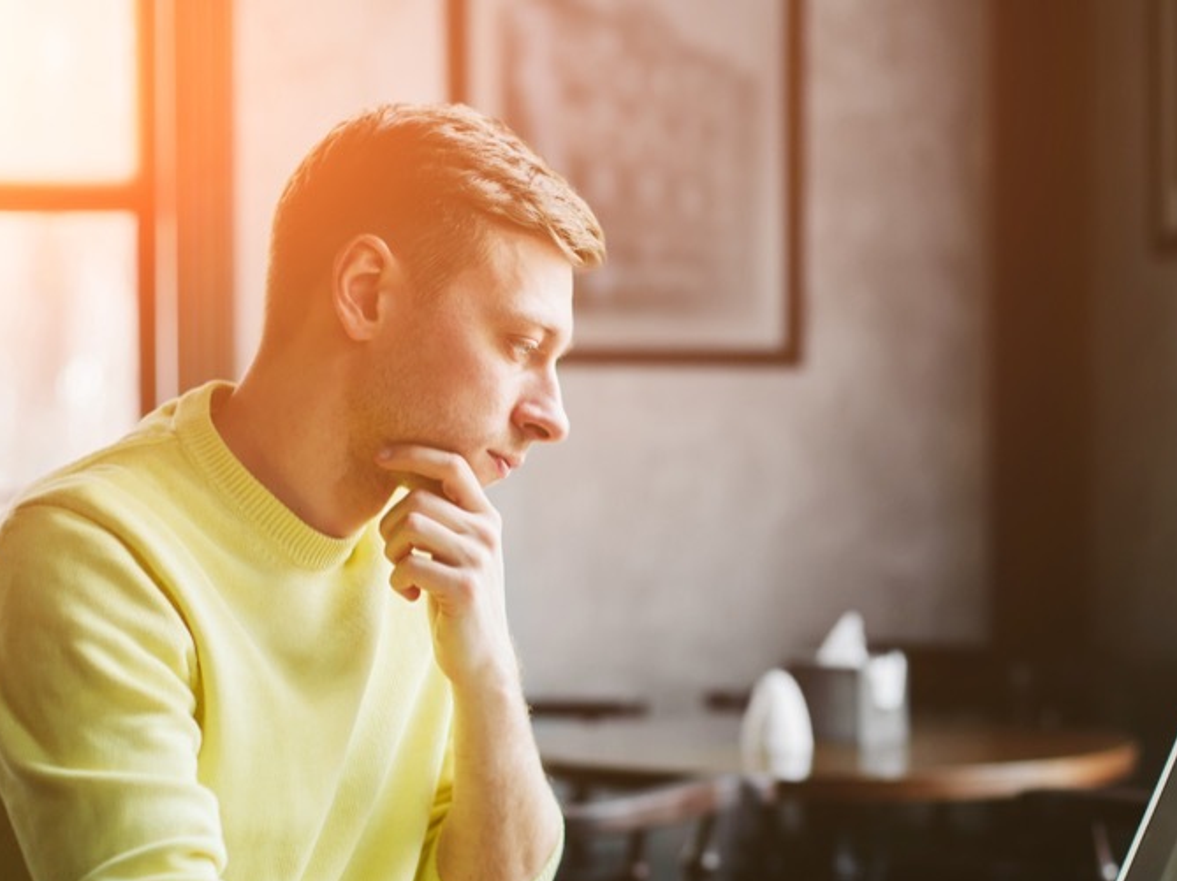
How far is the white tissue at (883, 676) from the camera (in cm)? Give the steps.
Opposite edges: (889, 650), (889, 711)
True size ≈ 12.1 cm
Apparent size = 711 - 650 = 61 px
Focal length ≈ 1800 px
Depth = focal length · true size / apparent size = 1800 · 12.1 / 61 = 357.0 cm
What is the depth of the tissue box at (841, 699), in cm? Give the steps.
Opposite edges: (786, 668), (906, 668)
True size ≈ 23.6 cm
Apparent size = 906 - 786 = 120 px
Depth = focal length · true size / apparent size = 1800 · 23.6 / 120 = 354.0 cm
